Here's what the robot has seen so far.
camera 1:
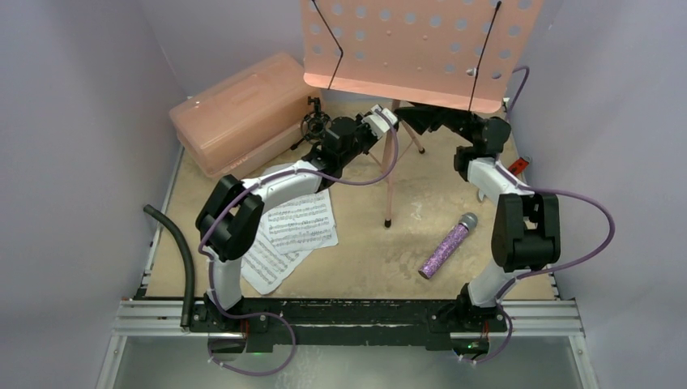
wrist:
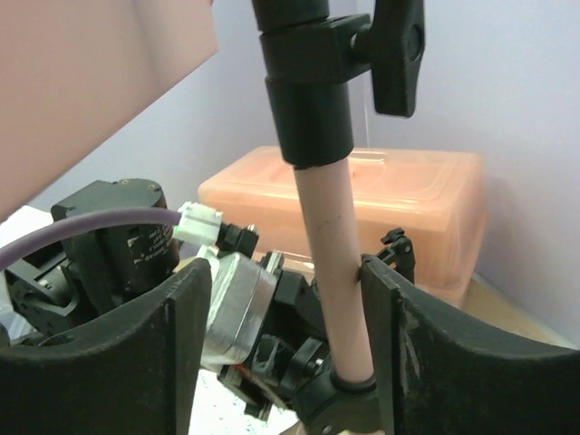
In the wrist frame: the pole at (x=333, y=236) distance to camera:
0.15 meters
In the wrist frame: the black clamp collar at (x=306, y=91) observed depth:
0.13 meters
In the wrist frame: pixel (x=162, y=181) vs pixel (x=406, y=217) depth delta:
0.37 meters
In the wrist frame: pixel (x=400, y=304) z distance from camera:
0.10 meters
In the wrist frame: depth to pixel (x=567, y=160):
0.46 meters
